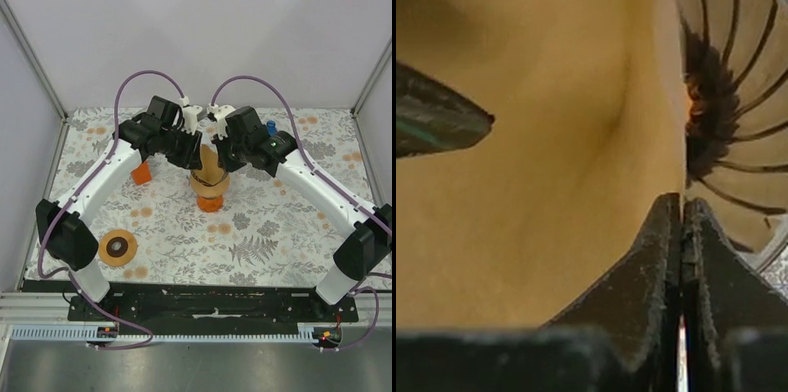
The spot at pixel <501, 98> appears at a camera distance of 179 millimetres.
The distance between the camera and the dripper at <760, 93> comes out to 177 millimetres.
From the viewpoint of this photo, the spot at pixel <410, 312> is 188 millimetres away.
